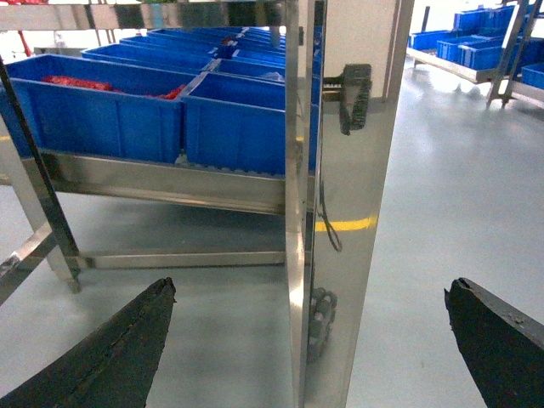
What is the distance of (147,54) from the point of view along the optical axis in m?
1.447

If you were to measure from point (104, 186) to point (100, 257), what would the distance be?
20.1cm

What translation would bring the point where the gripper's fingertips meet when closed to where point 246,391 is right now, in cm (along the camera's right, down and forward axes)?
(-6.9, 33.3, 57.2)

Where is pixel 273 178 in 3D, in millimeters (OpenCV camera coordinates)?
(-8, -89, 879)

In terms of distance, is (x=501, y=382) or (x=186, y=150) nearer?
(x=501, y=382)

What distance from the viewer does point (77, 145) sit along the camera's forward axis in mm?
857

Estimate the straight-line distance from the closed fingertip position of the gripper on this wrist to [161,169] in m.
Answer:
0.805

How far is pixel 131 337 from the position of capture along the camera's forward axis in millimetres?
79

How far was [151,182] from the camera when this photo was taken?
2.816 feet

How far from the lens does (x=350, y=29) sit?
14.6 centimetres

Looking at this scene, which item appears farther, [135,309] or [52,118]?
[52,118]

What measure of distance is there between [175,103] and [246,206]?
0.311 m

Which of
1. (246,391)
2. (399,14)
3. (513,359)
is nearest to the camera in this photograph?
(513,359)

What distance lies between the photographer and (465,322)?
0.090 m

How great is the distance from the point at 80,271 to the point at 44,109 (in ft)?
1.353

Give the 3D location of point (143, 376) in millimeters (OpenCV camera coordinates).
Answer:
(-34, 41, 85)

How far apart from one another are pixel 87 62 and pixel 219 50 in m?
0.903

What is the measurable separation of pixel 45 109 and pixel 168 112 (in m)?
0.291

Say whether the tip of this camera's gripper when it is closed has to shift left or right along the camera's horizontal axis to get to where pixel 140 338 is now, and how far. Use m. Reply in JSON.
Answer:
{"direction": "left", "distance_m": 0.042}

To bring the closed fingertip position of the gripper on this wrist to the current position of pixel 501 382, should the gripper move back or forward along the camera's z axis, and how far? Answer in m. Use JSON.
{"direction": "back", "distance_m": 0.023}

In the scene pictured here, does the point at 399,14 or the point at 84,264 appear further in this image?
the point at 84,264

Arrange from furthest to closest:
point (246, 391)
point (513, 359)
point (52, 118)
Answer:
point (52, 118) > point (246, 391) > point (513, 359)

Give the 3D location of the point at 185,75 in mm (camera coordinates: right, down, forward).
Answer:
(-286, -435, 1071)

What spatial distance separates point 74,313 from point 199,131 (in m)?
0.547

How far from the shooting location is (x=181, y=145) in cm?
90.5

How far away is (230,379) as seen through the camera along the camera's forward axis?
694mm

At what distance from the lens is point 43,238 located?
76.2 cm
